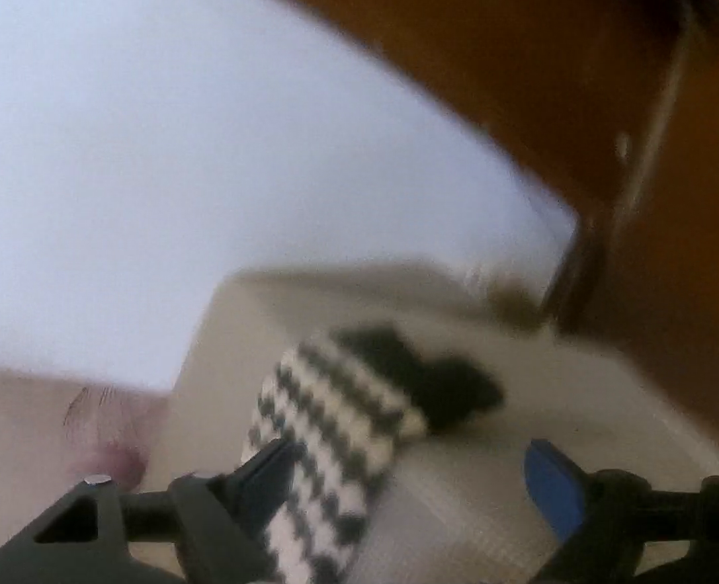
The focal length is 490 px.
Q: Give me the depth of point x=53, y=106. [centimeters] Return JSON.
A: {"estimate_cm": 35.7}
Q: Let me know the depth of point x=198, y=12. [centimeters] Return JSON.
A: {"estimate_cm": 39.5}
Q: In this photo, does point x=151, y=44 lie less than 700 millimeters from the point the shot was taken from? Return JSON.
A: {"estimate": true}
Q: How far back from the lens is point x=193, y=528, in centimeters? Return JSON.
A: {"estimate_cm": 7.1}
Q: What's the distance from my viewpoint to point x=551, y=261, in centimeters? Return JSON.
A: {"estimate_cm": 62.4}
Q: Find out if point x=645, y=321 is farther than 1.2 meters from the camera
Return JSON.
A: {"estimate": false}
